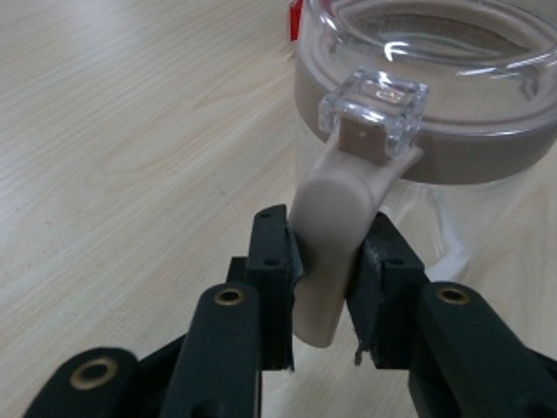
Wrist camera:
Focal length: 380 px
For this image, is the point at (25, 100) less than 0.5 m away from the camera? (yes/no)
yes
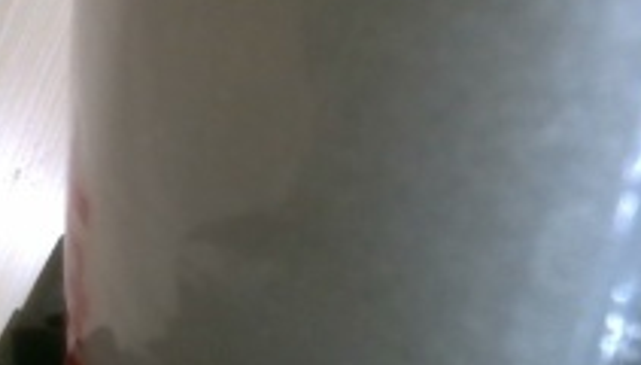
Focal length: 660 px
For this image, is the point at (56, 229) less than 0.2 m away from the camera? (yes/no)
no
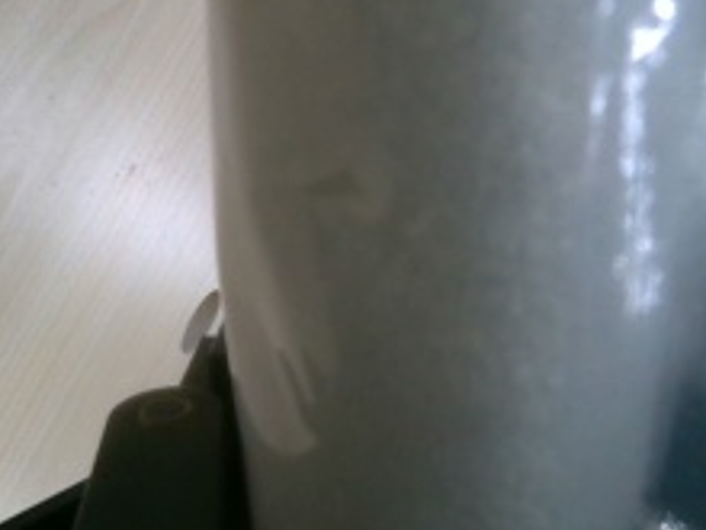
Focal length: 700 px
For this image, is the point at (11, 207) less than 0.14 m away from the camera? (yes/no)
no
